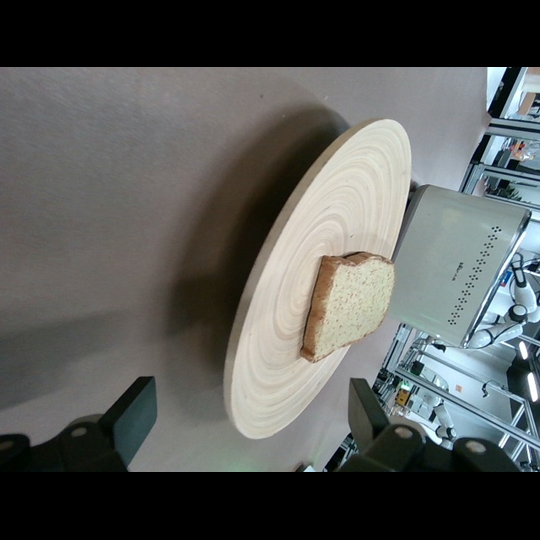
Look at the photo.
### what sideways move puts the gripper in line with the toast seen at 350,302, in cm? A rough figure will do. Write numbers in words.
right nine centimetres

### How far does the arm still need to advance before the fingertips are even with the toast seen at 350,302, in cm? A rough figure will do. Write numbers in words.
nineteen centimetres

